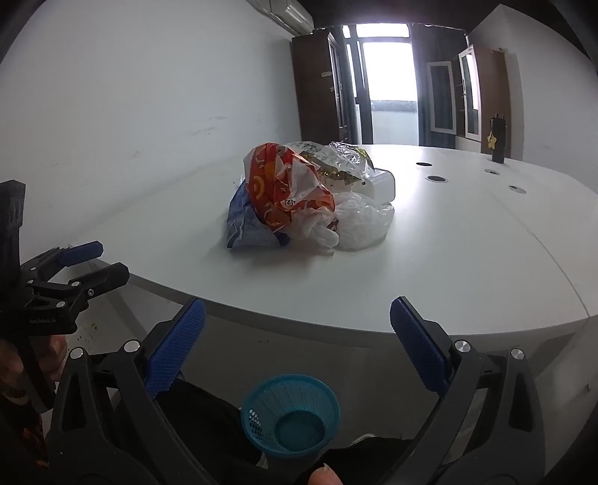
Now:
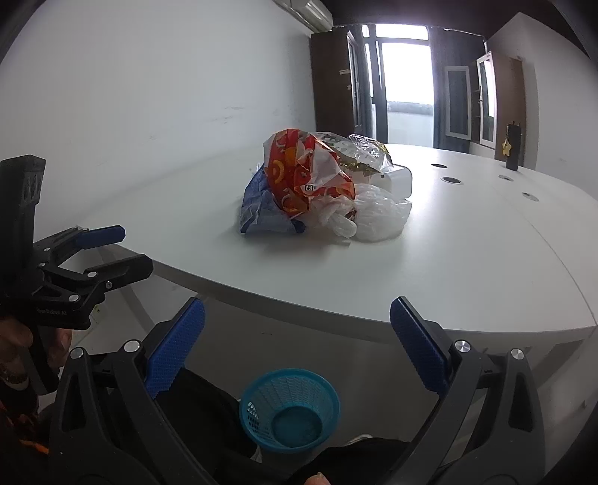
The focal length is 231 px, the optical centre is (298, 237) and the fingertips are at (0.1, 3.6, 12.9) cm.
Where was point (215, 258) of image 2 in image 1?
[204, 275]
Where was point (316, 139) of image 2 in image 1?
[294, 153]
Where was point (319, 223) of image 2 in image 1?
[302, 234]
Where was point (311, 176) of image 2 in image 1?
[290, 191]
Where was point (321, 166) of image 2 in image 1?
[300, 180]
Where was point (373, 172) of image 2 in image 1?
[354, 180]
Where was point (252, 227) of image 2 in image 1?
[237, 242]
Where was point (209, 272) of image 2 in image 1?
[198, 290]
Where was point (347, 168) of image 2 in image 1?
[328, 177]
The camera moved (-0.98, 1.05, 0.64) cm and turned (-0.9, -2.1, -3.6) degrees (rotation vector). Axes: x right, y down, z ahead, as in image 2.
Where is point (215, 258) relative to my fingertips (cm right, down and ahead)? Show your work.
Match in image 1: (204, 275)
Lens distortion: small
With the camera's turn undone = (204, 275) rotated by (0.9, 2.1, 3.6) degrees = (212, 265)
Shift in y = 265 - 258 = 7 px, too small to triangulate
Depth by eye ≈ 26.8 cm
Right of the camera ≈ -10.1 cm
Down from the camera ≈ 2.6 cm
Offset = (right, down, depth) - fingertips = (-10.1, 2.6, 26.8) - (0.1, 3.6, 12.9) = (-10.2, -1.0, 13.9) cm
Between the fingers? no
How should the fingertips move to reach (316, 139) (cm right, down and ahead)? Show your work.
Match in image 1: (294, 153)
Lens distortion: too large to triangulate
Depth by eye ≈ 23.7 cm
Right of the camera ≈ 2.0 cm
Down from the camera ≈ -10.7 cm
Offset = (right, down, depth) - fingertips = (2.0, -10.7, 23.7) - (0.1, 3.6, 12.9) = (1.9, -14.3, 10.8) cm
Between the fingers? no
